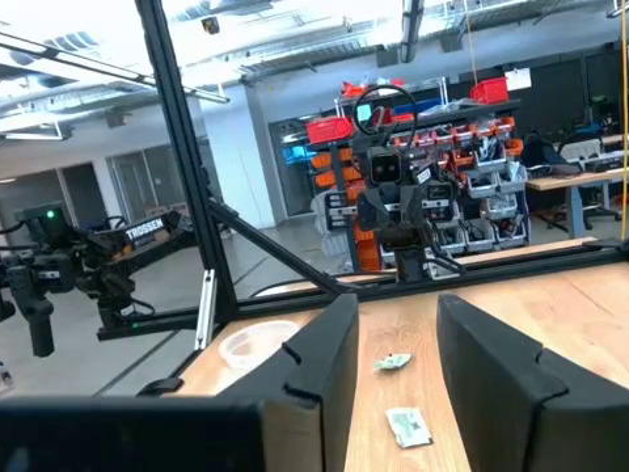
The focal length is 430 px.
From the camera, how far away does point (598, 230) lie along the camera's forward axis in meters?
3.06

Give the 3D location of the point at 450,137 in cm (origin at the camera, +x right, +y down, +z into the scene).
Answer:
(66.8, -48.6, 203.3)

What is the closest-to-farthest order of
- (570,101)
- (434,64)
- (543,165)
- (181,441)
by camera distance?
(181,441), (543,165), (570,101), (434,64)

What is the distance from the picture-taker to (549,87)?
3.44 meters

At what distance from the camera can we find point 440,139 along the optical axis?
2041 millimetres

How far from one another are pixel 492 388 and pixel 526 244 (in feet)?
7.68

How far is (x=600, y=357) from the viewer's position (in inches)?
16.88

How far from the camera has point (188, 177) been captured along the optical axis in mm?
768

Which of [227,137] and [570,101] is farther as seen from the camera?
[227,137]

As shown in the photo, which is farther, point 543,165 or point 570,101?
point 570,101

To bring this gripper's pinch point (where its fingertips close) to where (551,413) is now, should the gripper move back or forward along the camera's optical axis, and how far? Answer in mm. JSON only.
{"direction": "back", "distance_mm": 54}

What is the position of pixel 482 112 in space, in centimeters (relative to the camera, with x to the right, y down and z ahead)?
(81.8, -60.1, 199.0)

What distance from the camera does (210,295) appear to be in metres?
0.77

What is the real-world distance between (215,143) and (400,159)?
4988 millimetres

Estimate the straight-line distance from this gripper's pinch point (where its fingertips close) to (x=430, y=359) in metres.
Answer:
0.44

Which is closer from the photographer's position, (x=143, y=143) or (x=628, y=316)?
(x=628, y=316)

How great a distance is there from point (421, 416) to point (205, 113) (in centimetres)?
532.3

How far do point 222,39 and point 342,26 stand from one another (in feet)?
4.05

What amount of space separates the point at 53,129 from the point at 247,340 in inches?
219.47

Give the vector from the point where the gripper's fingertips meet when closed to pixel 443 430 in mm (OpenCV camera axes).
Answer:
(99, 162, 275)

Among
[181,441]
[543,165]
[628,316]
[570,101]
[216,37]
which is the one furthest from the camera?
[216,37]

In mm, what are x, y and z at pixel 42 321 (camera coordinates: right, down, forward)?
(-383, 122, 636)

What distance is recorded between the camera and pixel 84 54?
163.92 inches

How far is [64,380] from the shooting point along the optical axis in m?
2.87

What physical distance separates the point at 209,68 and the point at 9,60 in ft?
5.83

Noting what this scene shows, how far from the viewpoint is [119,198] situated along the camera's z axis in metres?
5.25

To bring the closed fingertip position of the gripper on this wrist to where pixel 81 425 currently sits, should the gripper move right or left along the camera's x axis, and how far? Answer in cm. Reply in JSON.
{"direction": "left", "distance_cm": 4.0}
